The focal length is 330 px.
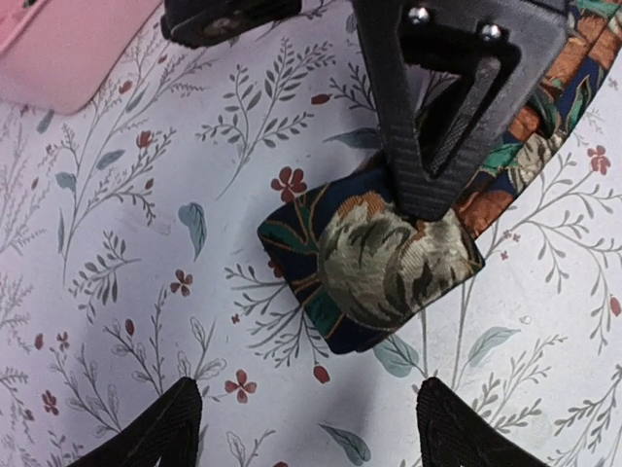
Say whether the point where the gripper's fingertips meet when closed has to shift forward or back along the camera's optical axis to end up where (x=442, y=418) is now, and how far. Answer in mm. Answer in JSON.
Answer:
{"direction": "back", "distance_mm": 21}

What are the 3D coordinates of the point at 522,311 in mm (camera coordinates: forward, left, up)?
(121, -93, -36)

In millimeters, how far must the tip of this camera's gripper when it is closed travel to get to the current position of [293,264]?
42

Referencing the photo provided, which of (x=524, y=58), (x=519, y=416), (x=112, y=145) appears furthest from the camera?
(x=112, y=145)

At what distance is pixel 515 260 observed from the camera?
0.13 meters

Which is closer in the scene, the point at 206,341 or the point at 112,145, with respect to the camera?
the point at 206,341

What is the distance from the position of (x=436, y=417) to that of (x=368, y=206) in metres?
0.07

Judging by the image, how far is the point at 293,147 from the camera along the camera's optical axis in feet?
0.51

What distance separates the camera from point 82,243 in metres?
0.16

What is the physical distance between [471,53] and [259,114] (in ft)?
0.35

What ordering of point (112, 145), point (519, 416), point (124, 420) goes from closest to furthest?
1. point (519, 416)
2. point (124, 420)
3. point (112, 145)

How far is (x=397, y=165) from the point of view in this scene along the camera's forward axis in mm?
98

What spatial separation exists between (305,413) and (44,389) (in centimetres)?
16.6

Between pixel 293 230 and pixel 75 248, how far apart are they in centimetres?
14.5

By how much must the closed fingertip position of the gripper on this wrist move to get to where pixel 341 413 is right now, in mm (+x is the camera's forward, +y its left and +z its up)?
(29, -14, -25)

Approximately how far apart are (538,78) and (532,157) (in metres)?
0.07

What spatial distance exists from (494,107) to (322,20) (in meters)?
0.14

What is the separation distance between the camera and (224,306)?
0.463ft

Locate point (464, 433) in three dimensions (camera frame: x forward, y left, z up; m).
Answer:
(0.061, -0.036, -0.047)

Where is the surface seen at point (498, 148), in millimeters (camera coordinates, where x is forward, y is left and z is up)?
(128, -84, 36)

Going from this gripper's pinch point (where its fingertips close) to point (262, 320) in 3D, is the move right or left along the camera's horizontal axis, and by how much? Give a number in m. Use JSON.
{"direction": "left", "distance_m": 0.020}

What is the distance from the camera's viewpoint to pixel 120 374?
0.14m

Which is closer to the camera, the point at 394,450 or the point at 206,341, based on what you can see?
the point at 394,450

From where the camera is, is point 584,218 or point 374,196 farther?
point 584,218

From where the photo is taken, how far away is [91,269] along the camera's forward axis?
15.6 cm

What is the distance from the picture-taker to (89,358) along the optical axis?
145 mm

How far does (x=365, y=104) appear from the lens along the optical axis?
155mm
